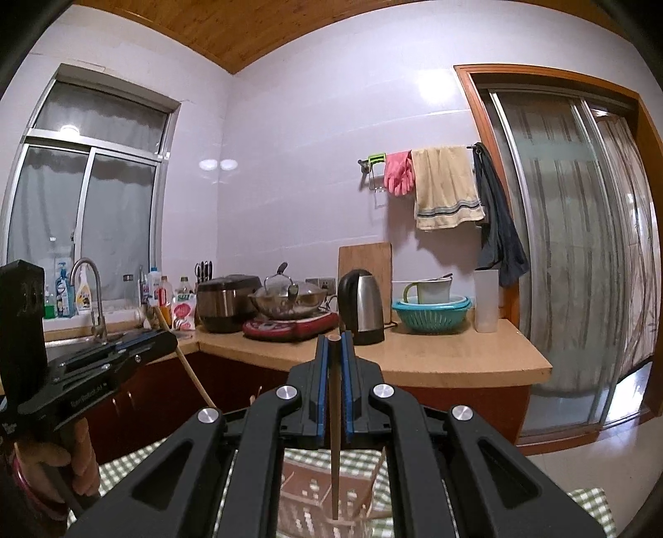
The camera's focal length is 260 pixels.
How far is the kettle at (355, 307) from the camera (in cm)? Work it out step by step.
Physical size ≈ 13.9 cm
Edge pixels: (338, 309), (382, 305)
Size in pixels = √((382 − 338)² + (309 − 305)²) = 44 px
Depth = focal length × physical size / size in pixels = 260 × 13.9 / 44 = 82.1 cm
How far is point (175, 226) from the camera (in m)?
1.337
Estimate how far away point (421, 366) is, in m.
0.538
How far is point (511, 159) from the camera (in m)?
0.911
